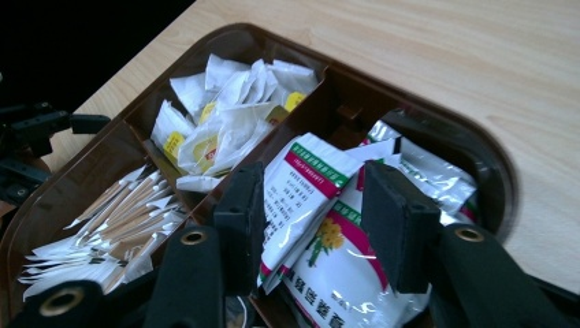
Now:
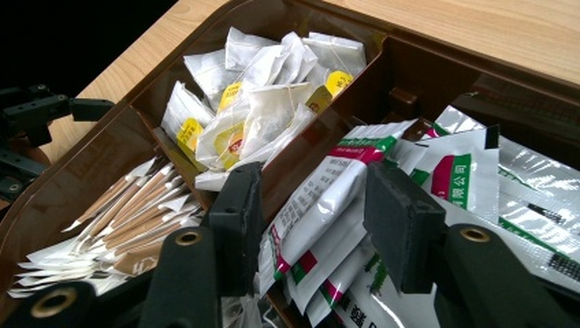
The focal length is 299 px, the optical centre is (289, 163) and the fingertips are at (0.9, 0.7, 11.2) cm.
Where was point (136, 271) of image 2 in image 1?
[127, 257]
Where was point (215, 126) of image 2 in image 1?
[193, 138]
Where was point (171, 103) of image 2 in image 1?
[159, 118]
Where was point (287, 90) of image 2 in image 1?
[252, 109]
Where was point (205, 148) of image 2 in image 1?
[186, 156]
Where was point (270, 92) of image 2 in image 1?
[238, 110]
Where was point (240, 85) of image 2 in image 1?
[215, 104]
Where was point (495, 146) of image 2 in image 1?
[399, 152]
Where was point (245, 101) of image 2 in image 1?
[218, 118]
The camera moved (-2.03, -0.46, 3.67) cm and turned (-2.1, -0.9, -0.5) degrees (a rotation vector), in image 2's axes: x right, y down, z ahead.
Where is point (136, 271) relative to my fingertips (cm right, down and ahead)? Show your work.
Match in image 1: (127, 257)
Lens distortion: small
Without the rotation = (127, 257) rotated by (2.1, 0.9, 0.5) degrees = (134, 243)
Parallax in y = 243 - 271 = -28 px
Pixels from centre = 243 - 163 = 80 px
Depth = (focal length * move down - pixels from centre * move ahead) / parallax = (299 * (-0.46) - 80 * 3.67) / (-28) = (-137.54 - 293.6) / (-28) = -431.14 / (-28) = 15.4 cm
Right of the camera = (x - centre x) * depth / focal length = (136 - 289) * 15.4 / 299 = -7.9 cm
Down from the camera = (y - centre y) * depth / focal length = (271 - 163) * 15.4 / 299 = 5.6 cm
Offset = (right, down, depth) - fingertips = (-7.9, 5.6, 15.4) - (0.9, 0.7, 11.2) = (-8.8, 4.9, 4.2) cm
Is that point where the fingertips would close? no
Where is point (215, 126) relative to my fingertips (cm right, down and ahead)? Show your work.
Match in image 1: (193, 138)
Lens distortion: small
Without the rotation = (193, 138) rotated by (2.1, 0.9, 0.5) degrees = (198, 126)
Parallax in x = 198 - 215 = -17 px
Pixels from centre = 198 - 289 = -91 px
Depth = (focal length * move right - pixels from centre * move ahead) / parallax = (299 * (-2.03) - (-91) * 3.67) / (-17) = (-606.97 - (-333.97)) / (-17) = -273 / (-17) = 16.1 cm
Right of the camera = (x - centre x) * depth / focal length = (215 - 289) * 16.1 / 299 = -4.0 cm
Down from the camera = (y - centre y) * depth / focal length = (126 - 163) * 16.1 / 299 = -2.0 cm
Offset = (right, down, depth) - fingertips = (-4.0, -2.0, 16.1) - (0.9, 0.7, 11.2) = (-4.9, -2.7, 4.9) cm
Is that point where the fingertips would close? no
